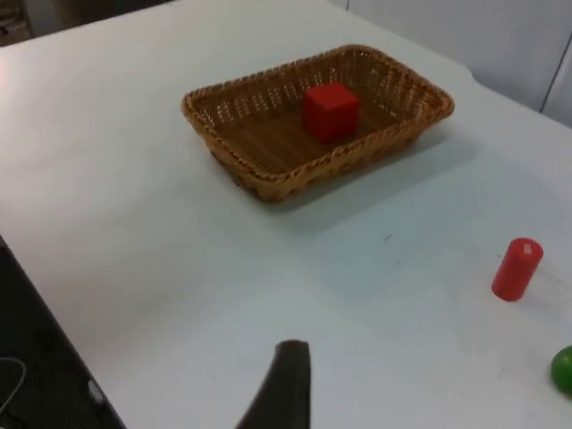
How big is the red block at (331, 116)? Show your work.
True size ≈ 6.8 cm
Edges: (331, 83), (331, 139)
Size in pixels = 139 − 83 = 56 px
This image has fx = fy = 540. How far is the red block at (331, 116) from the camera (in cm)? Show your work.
Distance from the camera = focal length × true size ÷ size in pixels = 540 × 6.8 ÷ 56 = 65.6 cm
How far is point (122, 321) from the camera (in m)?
0.484
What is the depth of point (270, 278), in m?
0.527
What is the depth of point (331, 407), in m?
0.433
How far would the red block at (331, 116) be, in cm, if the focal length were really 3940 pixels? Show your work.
Distance from the camera = focal length × true size ÷ size in pixels = 3940 × 6.8 ÷ 56 = 478.4 cm
